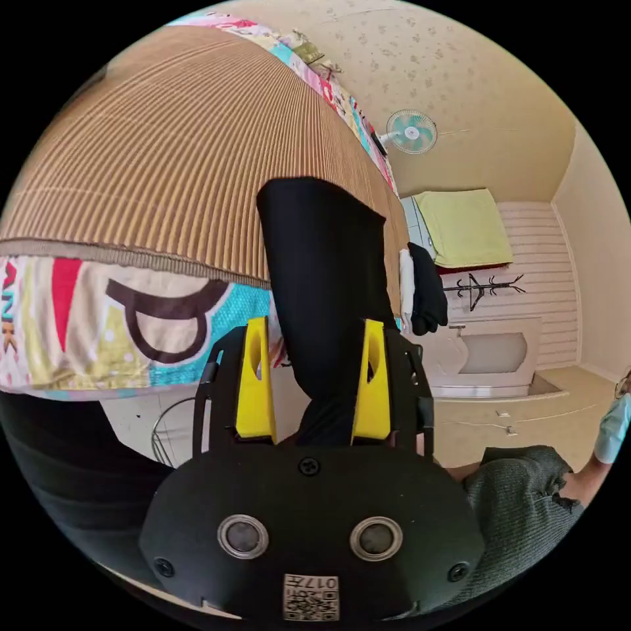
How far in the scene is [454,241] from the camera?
1766mm

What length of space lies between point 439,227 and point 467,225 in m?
0.39

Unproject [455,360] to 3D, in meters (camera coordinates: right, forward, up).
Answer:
(1.969, 2.198, -0.552)

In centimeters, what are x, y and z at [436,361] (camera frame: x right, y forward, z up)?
(174.8, 238.4, -58.9)

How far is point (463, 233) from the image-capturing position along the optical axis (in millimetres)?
1705

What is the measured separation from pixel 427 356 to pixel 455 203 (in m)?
2.19

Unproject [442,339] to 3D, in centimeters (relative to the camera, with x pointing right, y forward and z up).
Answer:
(178.0, 230.8, -25.0)

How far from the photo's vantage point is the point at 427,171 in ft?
4.96

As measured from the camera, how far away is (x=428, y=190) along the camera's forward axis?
183.0 cm

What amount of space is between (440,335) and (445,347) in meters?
0.19

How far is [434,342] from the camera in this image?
2.38m

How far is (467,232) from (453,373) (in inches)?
76.76

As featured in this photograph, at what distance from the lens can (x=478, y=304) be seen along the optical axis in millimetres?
1939

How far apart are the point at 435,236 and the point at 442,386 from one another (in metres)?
2.12

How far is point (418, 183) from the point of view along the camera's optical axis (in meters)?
1.74

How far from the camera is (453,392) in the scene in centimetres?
217.5

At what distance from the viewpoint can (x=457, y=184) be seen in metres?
1.57
